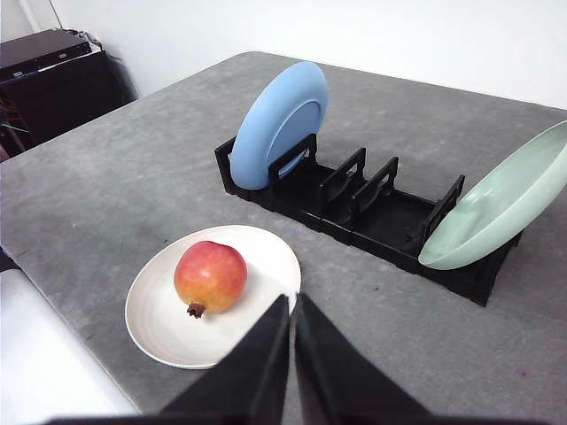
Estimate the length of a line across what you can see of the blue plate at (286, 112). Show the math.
Real size ≈ 18.2 cm
Edge pixels: (231, 173), (323, 75)
Size in the image = √((323 - 231)² + (173 - 75)²) = 134 px
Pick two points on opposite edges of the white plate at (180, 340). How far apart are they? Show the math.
Real size ≈ 20.0 cm
Edge pixels: (136, 343), (284, 241)
Size in the image = √((284 - 136)² + (343 - 241)²) = 180 px
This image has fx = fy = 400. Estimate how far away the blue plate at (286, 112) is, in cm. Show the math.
Distance = focal length · real size / size in the image = 400 · 18.2 / 134 = 54.3 cm
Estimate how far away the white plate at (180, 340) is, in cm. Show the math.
Distance = focal length · real size / size in the image = 400 · 20.0 / 180 = 44.4 cm
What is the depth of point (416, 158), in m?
0.652
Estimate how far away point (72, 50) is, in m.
1.615
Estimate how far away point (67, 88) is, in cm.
162.0
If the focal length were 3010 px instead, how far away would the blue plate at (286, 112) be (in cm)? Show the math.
Distance = focal length · real size / size in the image = 3010 · 18.2 / 134 = 408.8 cm
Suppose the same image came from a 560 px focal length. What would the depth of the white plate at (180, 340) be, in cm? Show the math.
Distance = focal length · real size / size in the image = 560 · 20.0 / 180 = 62.2 cm
